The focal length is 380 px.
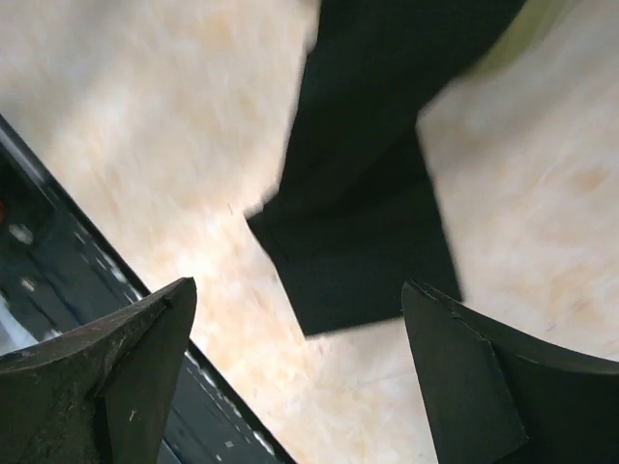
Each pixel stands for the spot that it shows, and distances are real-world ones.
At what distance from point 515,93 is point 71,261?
1.301 feet

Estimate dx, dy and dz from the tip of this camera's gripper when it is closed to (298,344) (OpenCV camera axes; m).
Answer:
(-0.004, 0.061, 0.131)

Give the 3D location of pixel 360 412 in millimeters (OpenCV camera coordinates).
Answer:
(35, 123, 261)

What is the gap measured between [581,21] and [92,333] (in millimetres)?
329

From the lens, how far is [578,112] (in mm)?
244

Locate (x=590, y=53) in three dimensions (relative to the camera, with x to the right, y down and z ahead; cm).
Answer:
(18.5, -12.0, 24.7)

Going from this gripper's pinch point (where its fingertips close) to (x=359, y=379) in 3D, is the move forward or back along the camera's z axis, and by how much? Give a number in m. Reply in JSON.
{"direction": "forward", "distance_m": 0.115}

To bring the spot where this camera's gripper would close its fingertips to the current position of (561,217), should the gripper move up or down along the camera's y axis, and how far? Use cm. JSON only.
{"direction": "up", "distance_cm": 3.1}

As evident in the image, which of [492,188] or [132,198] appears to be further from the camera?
[132,198]

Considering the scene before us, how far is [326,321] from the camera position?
0.28 meters

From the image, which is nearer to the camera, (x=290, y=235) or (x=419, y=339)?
(x=419, y=339)

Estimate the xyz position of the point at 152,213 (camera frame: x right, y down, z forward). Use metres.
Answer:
(-0.139, -0.020, 0.334)

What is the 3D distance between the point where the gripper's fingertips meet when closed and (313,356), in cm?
14.4

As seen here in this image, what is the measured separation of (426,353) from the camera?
0.407ft

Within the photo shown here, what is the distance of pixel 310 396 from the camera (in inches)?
10.72

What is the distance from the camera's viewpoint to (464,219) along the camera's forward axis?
25.7 cm

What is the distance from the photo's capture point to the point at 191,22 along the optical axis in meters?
0.35

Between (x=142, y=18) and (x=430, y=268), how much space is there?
358mm

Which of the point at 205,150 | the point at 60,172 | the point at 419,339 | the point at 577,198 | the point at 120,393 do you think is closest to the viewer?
the point at 120,393

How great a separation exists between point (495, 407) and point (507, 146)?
0.725 feet

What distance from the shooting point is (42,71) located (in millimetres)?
402

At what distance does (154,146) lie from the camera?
34.3 centimetres

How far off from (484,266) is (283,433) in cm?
18.5

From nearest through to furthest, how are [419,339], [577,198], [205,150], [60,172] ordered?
[419,339], [577,198], [205,150], [60,172]

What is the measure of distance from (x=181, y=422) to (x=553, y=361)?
0.968ft

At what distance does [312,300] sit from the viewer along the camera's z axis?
0.28m
